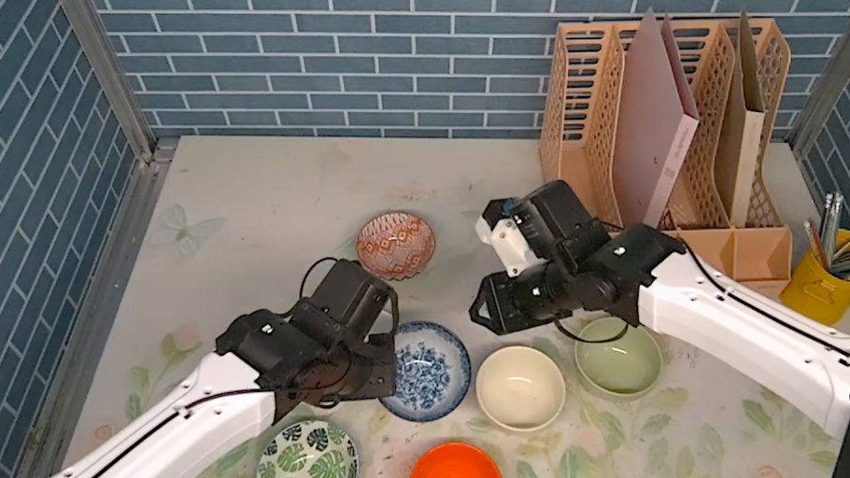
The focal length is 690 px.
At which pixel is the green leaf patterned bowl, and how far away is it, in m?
(306, 470), 0.860 m
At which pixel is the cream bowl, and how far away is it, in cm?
(520, 389), 92.5 cm
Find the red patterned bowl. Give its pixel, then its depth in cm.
(395, 246), 107.8 cm
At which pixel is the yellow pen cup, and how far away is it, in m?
(817, 292), 0.951 m
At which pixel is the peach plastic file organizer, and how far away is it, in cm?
(576, 143), 120.0 cm
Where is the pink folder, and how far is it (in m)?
(651, 161), 0.943 m
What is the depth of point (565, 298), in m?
0.681
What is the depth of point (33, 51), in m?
0.944
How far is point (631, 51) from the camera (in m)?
1.041
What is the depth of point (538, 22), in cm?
106.7
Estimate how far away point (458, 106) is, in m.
1.219
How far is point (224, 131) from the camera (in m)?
1.254
